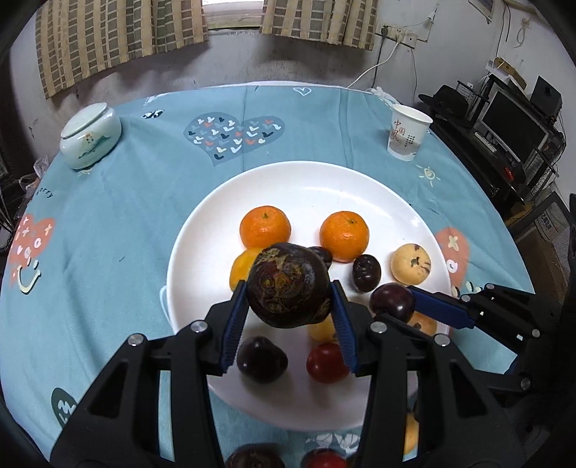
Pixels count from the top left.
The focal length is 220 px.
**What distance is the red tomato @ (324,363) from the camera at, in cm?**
The red tomato @ (324,363) sits about 12.9cm away.

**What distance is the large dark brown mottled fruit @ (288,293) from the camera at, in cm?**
The large dark brown mottled fruit @ (288,293) sits about 10.3cm away.

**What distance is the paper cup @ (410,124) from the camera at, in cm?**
The paper cup @ (410,124) sits about 27.5cm away.

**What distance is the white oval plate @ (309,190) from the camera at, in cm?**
The white oval plate @ (309,190) sits about 24.2cm away.

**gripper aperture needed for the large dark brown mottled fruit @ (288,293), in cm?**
Looks like 4.3cm.

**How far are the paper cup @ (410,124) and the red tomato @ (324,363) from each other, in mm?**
Straight line: 333mm.

